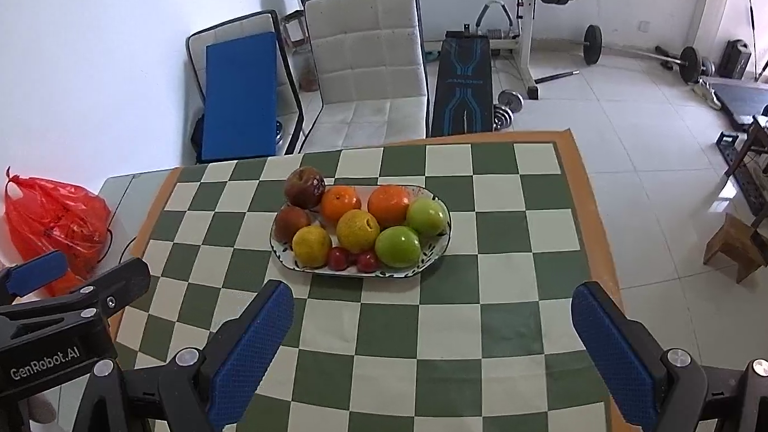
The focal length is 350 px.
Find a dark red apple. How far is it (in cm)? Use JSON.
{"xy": [304, 188], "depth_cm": 49.2}
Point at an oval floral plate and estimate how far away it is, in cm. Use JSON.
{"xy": [432, 246], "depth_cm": 48.7}
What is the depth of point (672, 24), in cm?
200.3
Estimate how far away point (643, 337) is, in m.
0.075
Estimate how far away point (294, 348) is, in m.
0.407
